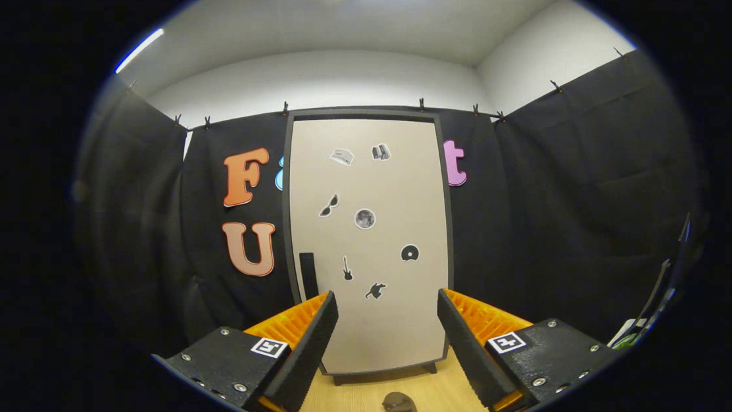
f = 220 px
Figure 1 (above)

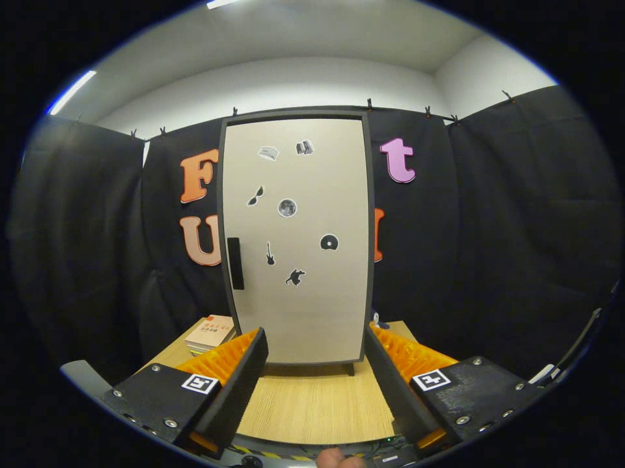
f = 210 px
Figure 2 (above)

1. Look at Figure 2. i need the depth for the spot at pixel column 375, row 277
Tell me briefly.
Its depth is about 1079 millimeters.
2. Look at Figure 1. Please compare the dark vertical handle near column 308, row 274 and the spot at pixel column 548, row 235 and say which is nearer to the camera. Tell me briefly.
It's the dark vertical handle near column 308, row 274.
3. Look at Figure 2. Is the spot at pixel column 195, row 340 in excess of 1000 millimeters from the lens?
no
